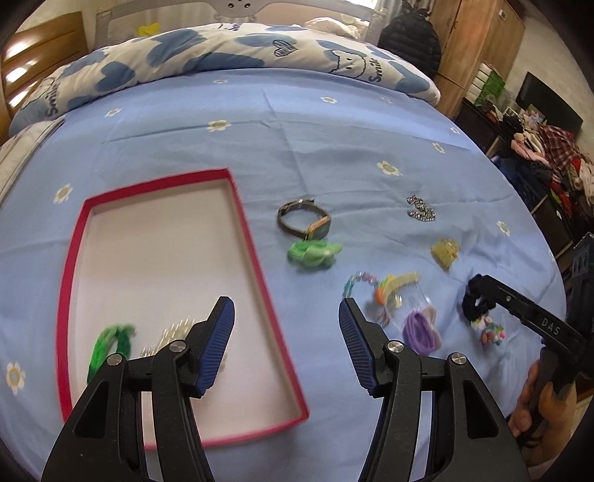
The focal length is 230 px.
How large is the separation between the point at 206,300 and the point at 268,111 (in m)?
0.412

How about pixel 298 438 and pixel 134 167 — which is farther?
pixel 134 167

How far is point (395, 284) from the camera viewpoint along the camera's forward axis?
22.8 centimetres

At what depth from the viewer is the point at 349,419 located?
147 mm

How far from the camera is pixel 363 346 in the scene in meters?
0.079

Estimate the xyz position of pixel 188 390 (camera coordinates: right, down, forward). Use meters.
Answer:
(-0.033, 0.049, 0.060)

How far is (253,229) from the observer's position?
0.258m

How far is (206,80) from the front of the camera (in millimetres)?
540

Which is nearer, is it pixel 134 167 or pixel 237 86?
pixel 134 167

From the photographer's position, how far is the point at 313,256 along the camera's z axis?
0.738 ft

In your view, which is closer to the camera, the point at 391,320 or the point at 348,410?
the point at 348,410

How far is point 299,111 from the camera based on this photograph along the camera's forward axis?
45.5 centimetres

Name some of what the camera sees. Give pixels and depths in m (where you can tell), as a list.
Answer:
- green bracelet (107, 345)
- red-rimmed tray (251, 253): 0.217 m
- wooden wardrobe (479, 48)
- hair clip (170, 335)
- folded quilt (222, 55): 0.544 m
- green bow (313, 254): 0.224 m

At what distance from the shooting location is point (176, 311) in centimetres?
18.8

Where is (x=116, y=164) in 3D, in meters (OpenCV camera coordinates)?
(-0.288, -0.135, 0.292)

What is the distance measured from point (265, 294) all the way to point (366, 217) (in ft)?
0.604

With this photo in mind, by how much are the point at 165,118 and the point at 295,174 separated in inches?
12.74

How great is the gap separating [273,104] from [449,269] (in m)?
0.483
